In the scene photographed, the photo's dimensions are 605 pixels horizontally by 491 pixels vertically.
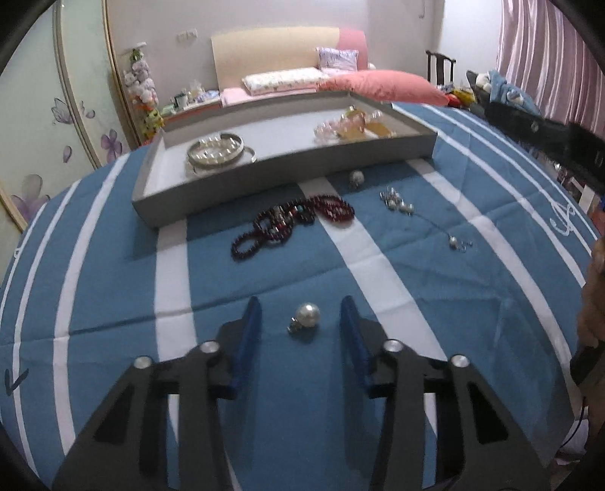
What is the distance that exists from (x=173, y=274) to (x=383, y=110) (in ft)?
1.110

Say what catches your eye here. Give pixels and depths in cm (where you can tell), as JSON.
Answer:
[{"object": "single pearl earring", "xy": [308, 314], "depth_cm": 11.6}, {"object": "pink bead bracelet", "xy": [333, 128]}, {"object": "blue-and-white striped cloth", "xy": [416, 287], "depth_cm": 13.3}, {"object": "thin chain", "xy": [397, 199]}, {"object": "grey tray", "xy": [265, 178], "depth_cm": 18.5}]

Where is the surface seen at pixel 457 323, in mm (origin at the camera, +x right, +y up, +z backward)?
(97, -48, -115)

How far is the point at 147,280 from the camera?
14.1 cm

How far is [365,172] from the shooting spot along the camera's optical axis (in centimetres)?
21.3

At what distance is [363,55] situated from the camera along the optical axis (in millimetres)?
1669

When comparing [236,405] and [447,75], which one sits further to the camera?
[447,75]

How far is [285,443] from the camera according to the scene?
8.1cm

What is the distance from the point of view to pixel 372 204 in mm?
184

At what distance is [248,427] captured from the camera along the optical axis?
3.40 inches

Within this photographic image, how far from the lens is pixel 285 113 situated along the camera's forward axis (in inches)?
12.66

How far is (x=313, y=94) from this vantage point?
0.328m

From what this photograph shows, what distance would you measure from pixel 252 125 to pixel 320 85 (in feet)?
4.283

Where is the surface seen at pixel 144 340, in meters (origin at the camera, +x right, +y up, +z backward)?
(-0.099, -0.059, -0.113)

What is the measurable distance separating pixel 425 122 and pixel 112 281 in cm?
48.7

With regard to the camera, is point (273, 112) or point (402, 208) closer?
point (402, 208)

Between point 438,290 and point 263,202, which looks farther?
point 263,202

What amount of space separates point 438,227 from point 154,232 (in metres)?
0.239
